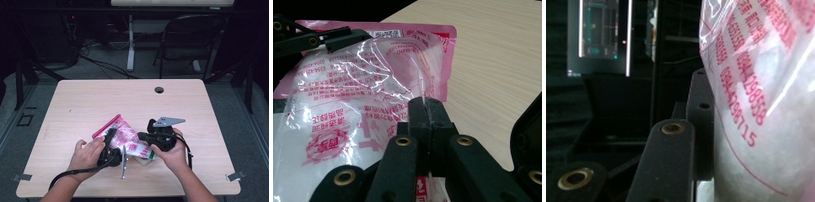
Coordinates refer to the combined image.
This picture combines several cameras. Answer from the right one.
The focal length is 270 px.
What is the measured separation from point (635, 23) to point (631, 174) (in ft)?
5.286

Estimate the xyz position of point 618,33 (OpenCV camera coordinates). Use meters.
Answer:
(-0.356, -0.399, 1.609)

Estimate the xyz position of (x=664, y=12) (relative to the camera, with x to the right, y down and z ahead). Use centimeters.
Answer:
(-7.0, -41.2, 124.2)

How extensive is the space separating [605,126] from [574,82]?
22.57 inches

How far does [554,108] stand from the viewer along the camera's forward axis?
7.091 ft

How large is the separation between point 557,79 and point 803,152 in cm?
224.5

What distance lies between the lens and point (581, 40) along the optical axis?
64.19 inches

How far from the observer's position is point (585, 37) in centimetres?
162.3

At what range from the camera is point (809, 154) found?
56 millimetres

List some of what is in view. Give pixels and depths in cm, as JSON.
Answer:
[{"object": "bag", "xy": [804, 66], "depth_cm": 5.4}]

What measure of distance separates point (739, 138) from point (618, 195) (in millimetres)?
34

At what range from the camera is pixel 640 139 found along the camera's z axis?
1692 mm

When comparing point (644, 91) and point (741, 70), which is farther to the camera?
point (644, 91)

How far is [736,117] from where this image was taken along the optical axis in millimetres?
72

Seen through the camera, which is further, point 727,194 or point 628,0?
point 628,0

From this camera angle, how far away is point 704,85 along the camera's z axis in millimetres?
108

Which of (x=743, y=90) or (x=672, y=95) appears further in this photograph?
(x=672, y=95)

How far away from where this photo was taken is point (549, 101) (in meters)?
2.144
